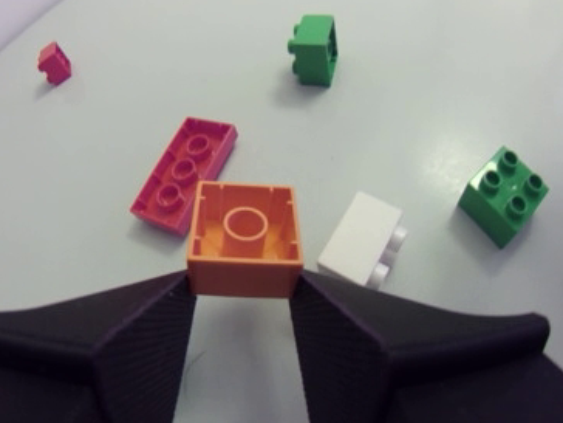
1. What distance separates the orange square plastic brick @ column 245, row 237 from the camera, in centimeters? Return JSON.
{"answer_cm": 11.6}
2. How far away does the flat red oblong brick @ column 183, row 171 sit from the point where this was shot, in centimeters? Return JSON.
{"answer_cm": 17.9}
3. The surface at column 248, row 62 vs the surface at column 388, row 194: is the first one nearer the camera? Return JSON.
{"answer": false}
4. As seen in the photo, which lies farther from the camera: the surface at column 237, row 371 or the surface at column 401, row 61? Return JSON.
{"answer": "surface at column 401, row 61"}
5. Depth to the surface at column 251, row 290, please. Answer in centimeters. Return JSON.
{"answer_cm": 11.1}
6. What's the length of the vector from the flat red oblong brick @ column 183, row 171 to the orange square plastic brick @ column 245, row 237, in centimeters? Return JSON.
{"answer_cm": 8.0}
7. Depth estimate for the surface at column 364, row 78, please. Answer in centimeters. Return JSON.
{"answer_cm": 19.7}
